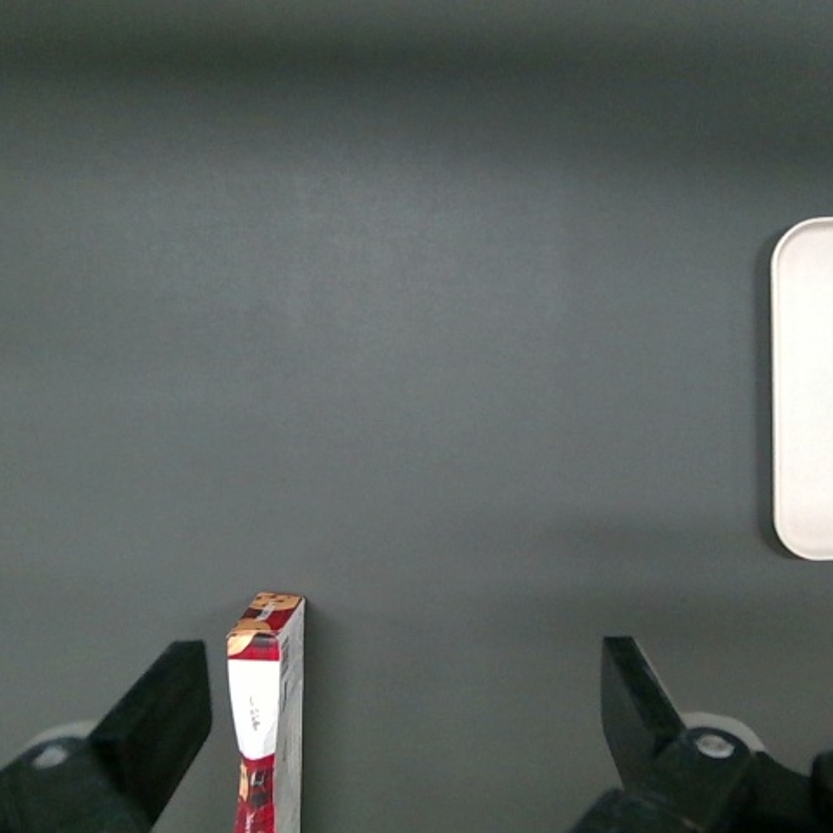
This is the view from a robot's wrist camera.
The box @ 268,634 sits 37.3 centimeters from the gripper's fingertips.
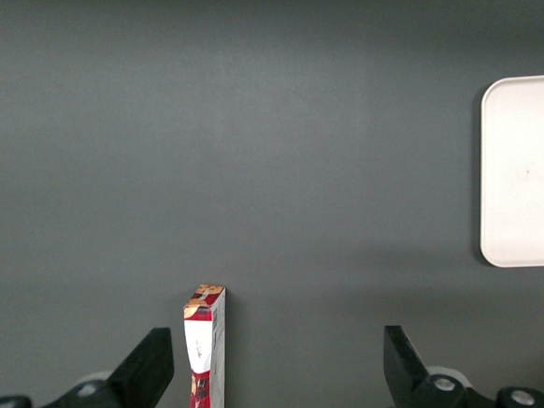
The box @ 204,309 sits 36.5 centimeters from the gripper's fingertips.
